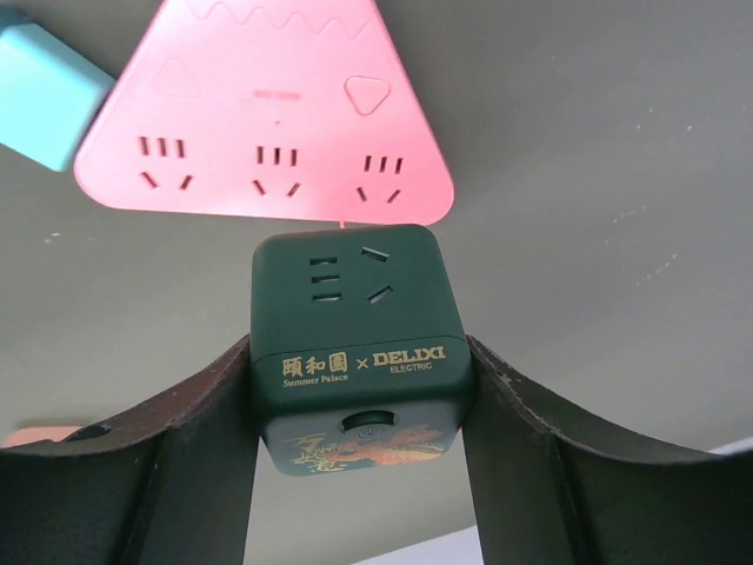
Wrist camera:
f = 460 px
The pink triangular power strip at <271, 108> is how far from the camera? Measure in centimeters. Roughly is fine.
Approximately 16 centimeters.
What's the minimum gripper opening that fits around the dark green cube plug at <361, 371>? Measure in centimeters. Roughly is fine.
Something like 6 centimeters.
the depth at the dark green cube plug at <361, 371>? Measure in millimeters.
Close to 114 millimeters.
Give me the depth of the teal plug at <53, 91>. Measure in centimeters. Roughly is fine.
I'd say 16 centimeters.
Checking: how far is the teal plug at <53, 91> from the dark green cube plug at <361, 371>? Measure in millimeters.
Approximately 152 millimeters.
